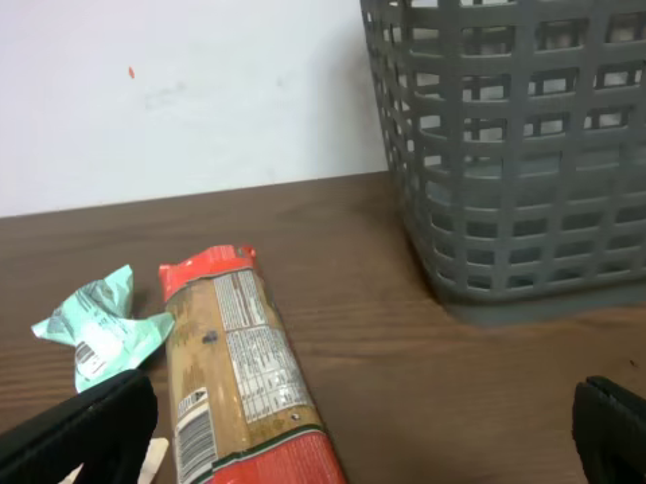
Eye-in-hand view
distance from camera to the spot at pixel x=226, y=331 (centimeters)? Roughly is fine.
32 cm, roughly.
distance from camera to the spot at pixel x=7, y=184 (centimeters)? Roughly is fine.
63 cm, roughly.
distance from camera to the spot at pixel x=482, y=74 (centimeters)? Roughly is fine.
21 cm, roughly.
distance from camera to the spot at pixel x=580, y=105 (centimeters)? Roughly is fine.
22 cm, roughly.
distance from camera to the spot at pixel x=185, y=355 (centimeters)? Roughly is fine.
32 cm, roughly.
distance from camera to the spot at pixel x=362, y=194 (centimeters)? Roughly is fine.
57 cm, roughly.
